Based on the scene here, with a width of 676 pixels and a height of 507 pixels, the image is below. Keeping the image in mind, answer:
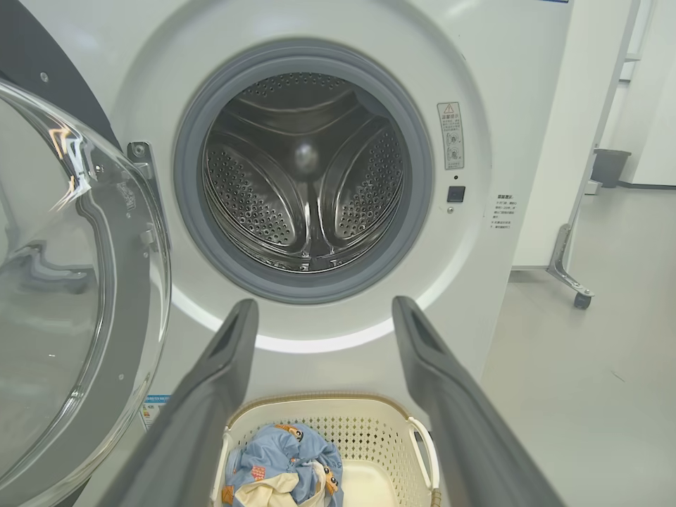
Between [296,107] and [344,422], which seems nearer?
[296,107]

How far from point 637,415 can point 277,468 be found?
0.77 m

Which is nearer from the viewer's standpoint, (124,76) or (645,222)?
(124,76)

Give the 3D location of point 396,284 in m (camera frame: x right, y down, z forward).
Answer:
(0.088, 0.048, 0.531)

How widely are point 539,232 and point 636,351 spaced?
441 mm

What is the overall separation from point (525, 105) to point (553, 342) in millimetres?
766

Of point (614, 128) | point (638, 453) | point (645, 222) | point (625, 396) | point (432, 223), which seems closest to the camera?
point (432, 223)

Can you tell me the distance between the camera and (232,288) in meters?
0.51

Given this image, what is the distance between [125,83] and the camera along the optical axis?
39.2 centimetres

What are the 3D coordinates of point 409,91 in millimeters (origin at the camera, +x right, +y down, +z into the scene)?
(84, -192, 423)

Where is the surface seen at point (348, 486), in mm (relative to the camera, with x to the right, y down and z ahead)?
(17, 387, 549)

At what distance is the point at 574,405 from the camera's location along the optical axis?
0.75 m

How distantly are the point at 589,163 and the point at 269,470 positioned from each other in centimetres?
123.4

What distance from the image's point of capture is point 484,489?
0.06 meters

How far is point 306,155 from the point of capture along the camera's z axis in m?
0.46

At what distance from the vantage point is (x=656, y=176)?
8.571ft

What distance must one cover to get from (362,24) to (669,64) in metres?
3.00

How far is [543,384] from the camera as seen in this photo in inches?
31.62

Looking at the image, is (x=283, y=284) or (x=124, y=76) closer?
(x=124, y=76)

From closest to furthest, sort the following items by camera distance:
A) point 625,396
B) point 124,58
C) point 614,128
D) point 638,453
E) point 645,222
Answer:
point 124,58, point 638,453, point 625,396, point 645,222, point 614,128

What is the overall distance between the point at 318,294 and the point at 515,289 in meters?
0.96

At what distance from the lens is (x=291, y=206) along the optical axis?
0.49m

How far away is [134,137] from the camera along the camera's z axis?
1.390 ft
